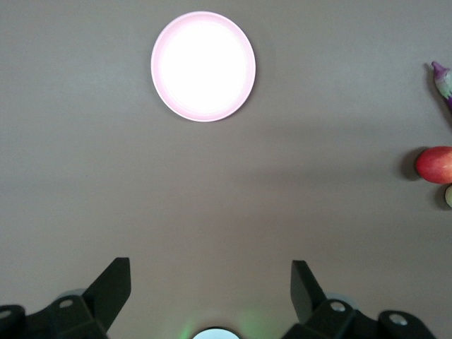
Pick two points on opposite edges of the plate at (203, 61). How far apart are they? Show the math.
Real size: about 19.9 cm
Edge pixels: (150, 66), (255, 66)
Size in the image = 255 - 150 = 105 px
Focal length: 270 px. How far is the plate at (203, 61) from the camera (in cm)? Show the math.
Depth = focal length * real size / size in the image = 270 * 19.9 / 105 = 51.2 cm
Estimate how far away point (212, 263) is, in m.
0.65
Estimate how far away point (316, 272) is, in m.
0.66
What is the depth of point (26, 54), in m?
0.53
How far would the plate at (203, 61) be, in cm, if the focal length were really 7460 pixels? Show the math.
Depth = focal length * real size / size in the image = 7460 * 19.9 / 105 = 1413.8 cm
